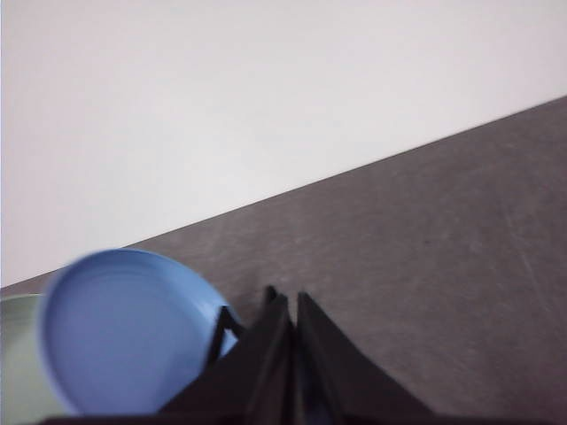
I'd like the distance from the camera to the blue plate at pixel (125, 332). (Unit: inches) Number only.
14.0

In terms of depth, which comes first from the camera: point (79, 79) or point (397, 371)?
point (397, 371)

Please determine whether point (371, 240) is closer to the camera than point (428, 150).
Yes.

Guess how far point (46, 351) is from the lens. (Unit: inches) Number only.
11.3

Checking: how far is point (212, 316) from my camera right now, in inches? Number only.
16.5

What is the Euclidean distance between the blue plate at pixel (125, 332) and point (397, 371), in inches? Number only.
9.5

